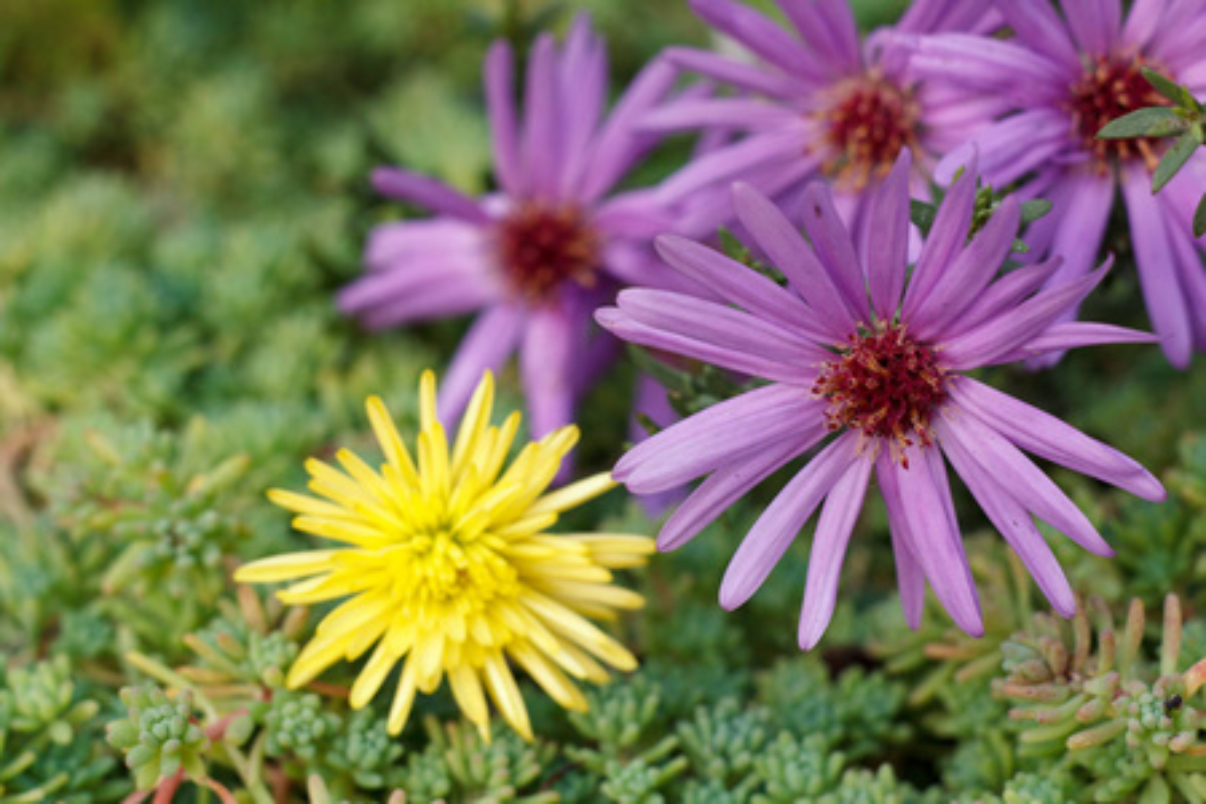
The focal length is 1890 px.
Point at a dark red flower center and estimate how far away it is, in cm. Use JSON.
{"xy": [883, 387], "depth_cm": 13.0}
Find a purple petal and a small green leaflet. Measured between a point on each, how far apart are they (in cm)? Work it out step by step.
Purple petal: at (1054, 438), depth ≈ 12.4 cm
Small green leaflet: at (1145, 124), depth ≈ 12.5 cm
Difference across the image ≈ 2.2 cm
Depth difference = 12.5 − 12.4 = 0.1 cm
Straight-line distance = √(difference across the image² + depth difference²) = √(2.2² + 0.1²) = 2.2 cm
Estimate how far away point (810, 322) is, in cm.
13.0
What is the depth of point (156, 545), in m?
0.142
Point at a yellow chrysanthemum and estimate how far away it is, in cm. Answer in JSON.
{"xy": [456, 566], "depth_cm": 12.7}
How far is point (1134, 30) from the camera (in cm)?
13.8
